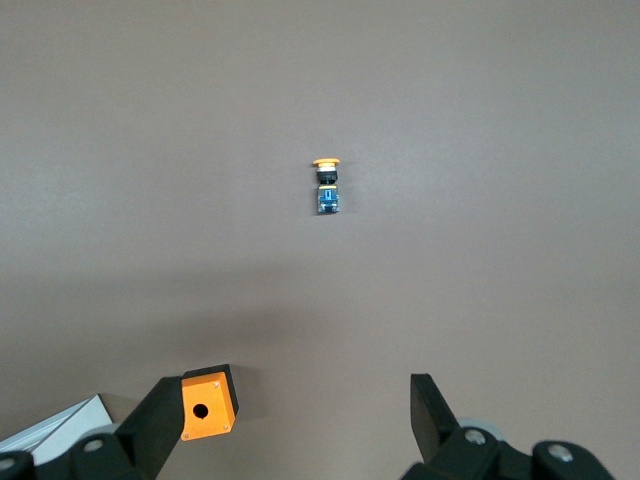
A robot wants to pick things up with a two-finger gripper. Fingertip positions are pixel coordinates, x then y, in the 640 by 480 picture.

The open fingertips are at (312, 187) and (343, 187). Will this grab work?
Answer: Yes

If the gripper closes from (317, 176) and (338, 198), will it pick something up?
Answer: No

